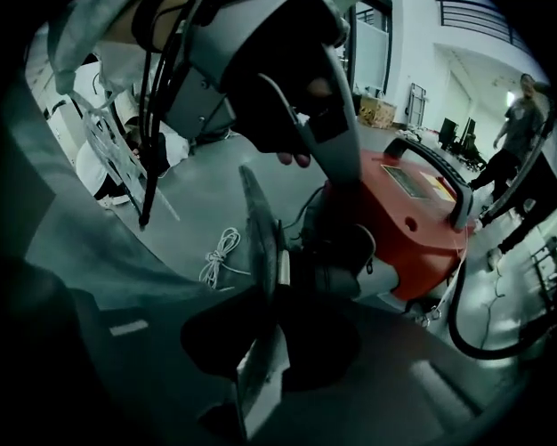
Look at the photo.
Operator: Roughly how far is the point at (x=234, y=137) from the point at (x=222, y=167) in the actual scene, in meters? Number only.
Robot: 0.776
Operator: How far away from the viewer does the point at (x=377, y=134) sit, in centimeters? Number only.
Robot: 150.9
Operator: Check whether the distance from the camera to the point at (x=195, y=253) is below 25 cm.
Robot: no
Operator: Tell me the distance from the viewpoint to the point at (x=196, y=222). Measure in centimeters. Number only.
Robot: 75.4
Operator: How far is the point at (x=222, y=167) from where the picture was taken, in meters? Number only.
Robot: 1.107
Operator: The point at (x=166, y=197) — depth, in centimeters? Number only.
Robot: 94.6
